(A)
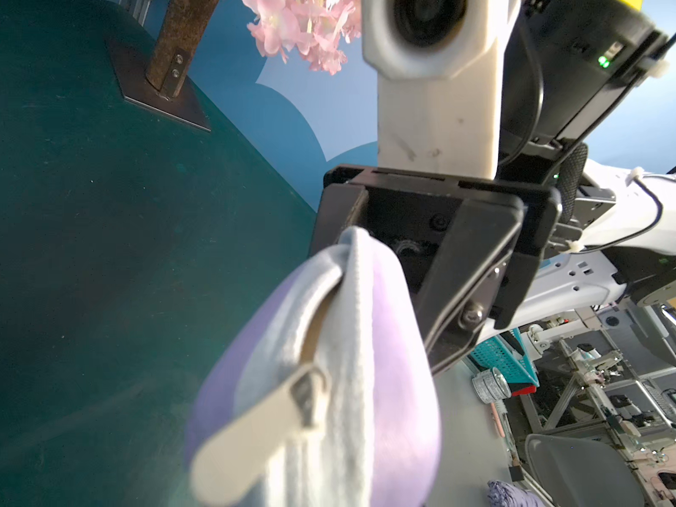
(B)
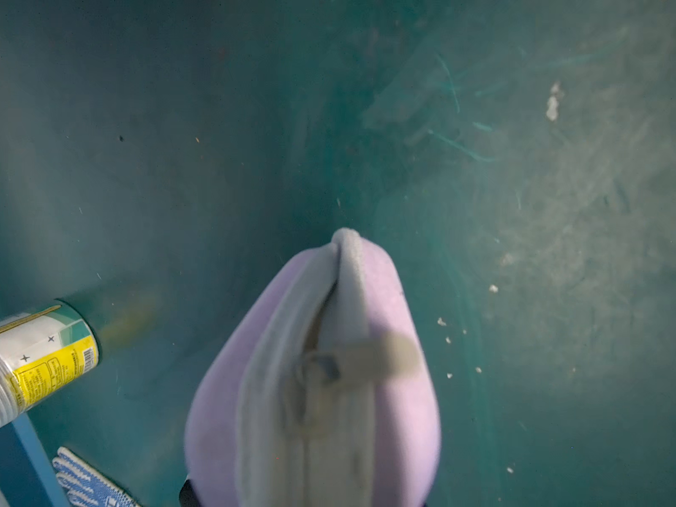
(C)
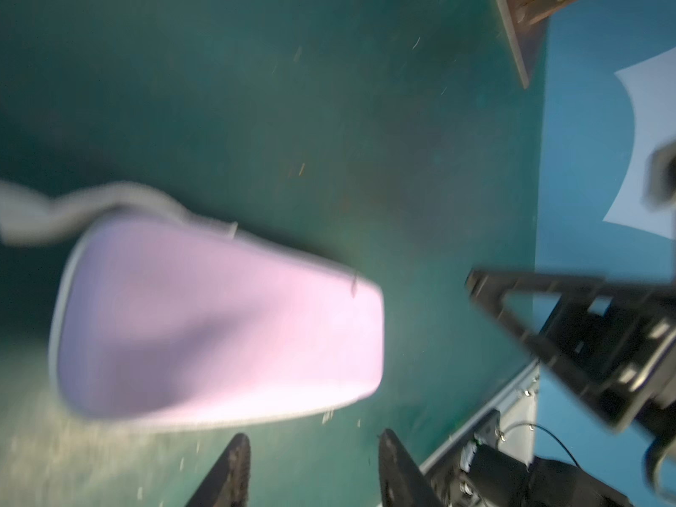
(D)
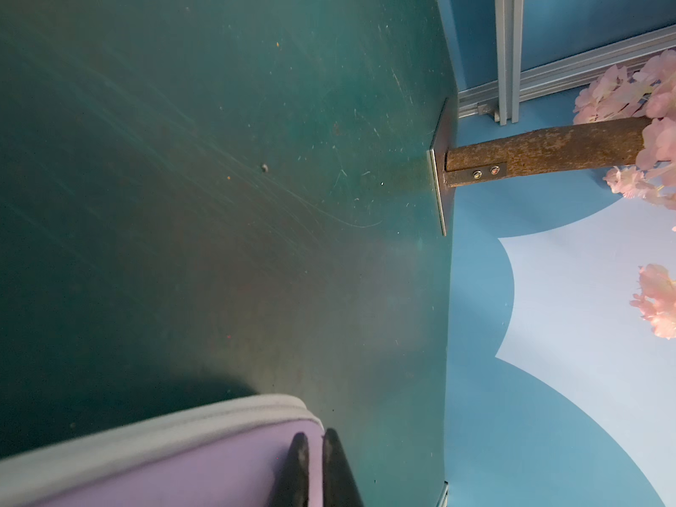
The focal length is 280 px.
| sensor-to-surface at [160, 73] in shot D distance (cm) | 7 |
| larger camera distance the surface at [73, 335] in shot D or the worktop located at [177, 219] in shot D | worktop located at [177, 219] in shot D |
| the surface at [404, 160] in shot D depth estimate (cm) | 26 |
